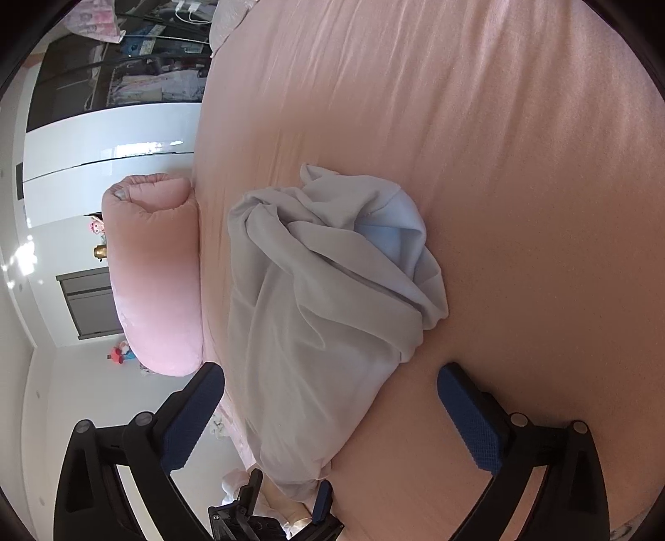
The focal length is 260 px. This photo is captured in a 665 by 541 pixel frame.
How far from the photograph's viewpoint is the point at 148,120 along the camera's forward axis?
3.880 ft

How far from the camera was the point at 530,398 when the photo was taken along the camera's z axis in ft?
0.24

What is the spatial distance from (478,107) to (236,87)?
0.48m

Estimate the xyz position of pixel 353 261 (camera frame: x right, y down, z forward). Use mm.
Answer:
(8, -12, 106)

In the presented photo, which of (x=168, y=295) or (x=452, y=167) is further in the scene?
(x=168, y=295)

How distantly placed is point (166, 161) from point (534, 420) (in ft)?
7.25

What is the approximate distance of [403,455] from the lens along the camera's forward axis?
137mm

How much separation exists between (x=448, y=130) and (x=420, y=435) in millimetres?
156

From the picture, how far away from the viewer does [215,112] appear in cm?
51.0

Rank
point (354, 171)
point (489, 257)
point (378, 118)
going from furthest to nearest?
point (354, 171)
point (378, 118)
point (489, 257)

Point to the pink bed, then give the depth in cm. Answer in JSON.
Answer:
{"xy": [499, 167], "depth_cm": 7.2}

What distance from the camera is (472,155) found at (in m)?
0.08

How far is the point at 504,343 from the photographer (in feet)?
0.27

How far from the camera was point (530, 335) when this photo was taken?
0.07m

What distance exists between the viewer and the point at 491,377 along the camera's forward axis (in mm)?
88

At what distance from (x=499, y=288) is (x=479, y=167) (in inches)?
1.87

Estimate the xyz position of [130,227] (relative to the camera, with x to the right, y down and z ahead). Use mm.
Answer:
(-668, -210, 630)

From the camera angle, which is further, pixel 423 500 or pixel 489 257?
pixel 423 500

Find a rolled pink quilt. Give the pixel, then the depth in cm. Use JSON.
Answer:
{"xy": [154, 271], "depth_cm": 73.3}
